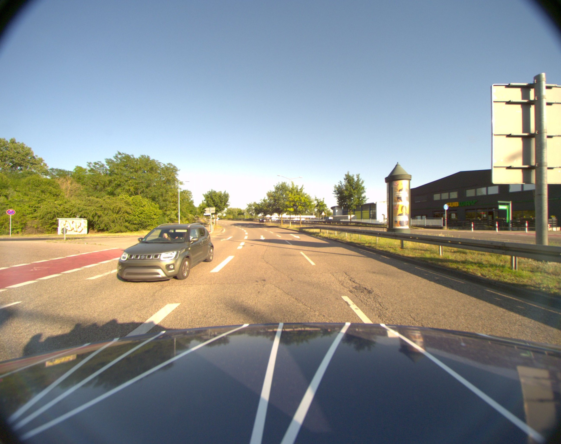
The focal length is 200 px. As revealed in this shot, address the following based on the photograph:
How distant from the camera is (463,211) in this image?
29.2 meters

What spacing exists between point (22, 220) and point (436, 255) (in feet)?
135

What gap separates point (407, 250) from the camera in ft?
28.4

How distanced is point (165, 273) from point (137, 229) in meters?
31.4

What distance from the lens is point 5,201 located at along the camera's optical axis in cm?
2531

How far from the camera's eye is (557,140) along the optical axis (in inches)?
237

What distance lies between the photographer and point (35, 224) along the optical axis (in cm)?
2486

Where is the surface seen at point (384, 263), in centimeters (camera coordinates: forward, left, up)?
(724, -379, -145)

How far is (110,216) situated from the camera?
89.7ft

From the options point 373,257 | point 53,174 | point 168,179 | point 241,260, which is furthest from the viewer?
point 53,174

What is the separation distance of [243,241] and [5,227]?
31.4m

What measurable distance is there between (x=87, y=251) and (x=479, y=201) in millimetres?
42479

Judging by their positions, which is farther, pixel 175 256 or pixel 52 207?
pixel 52 207

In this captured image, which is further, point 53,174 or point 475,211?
point 53,174

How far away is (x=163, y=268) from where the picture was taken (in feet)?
16.5

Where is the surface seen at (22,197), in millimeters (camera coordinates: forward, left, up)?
(26489, 34824, 3562)

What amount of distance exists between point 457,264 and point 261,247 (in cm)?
961

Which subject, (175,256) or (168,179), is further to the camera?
(168,179)

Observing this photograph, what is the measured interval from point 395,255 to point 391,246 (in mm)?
2471

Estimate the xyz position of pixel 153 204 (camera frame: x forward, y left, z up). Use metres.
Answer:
(32.77, 21.34, 3.30)

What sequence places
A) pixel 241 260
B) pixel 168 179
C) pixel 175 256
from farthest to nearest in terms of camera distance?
pixel 168 179
pixel 241 260
pixel 175 256

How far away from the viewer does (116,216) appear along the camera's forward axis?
27578mm

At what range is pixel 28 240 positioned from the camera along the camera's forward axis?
61.0 feet
